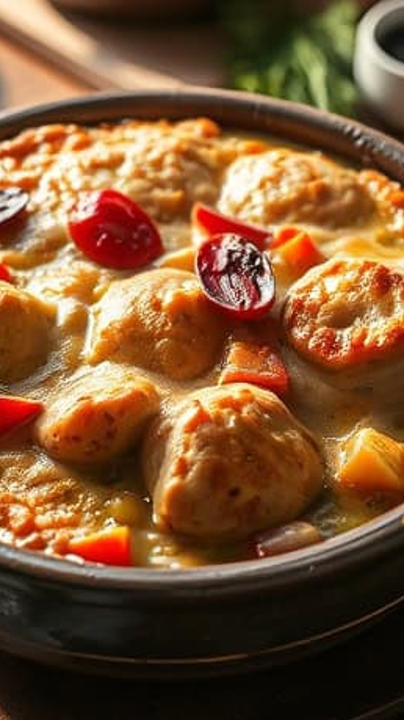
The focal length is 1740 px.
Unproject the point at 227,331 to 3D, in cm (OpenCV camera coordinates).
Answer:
(3, -3, 171)

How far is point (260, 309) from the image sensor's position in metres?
1.71

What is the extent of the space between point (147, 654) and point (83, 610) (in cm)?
9

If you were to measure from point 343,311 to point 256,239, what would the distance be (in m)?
0.17

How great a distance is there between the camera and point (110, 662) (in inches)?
60.7

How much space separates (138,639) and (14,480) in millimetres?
206

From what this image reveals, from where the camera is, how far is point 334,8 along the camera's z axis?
8.09 ft

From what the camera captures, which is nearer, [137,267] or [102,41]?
[137,267]

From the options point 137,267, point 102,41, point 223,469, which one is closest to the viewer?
point 223,469

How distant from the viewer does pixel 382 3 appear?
7.94 ft

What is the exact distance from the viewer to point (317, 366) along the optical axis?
66.5 inches

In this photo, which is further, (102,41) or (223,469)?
(102,41)

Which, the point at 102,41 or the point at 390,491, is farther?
the point at 102,41

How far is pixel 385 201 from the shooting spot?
1.88 metres

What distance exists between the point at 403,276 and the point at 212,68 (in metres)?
0.84

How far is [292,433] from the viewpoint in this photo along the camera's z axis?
1.59 meters

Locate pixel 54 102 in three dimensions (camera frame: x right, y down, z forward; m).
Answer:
(-0.17, -0.29, 1.94)

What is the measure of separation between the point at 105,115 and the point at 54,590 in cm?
70

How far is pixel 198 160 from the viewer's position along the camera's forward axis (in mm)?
1919

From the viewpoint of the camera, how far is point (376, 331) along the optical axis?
5.46 ft

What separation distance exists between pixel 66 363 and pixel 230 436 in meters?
0.24

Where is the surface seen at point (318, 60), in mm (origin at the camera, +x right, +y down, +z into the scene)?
(161, -412, 2386)

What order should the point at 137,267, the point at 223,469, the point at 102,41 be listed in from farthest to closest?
the point at 102,41 → the point at 137,267 → the point at 223,469
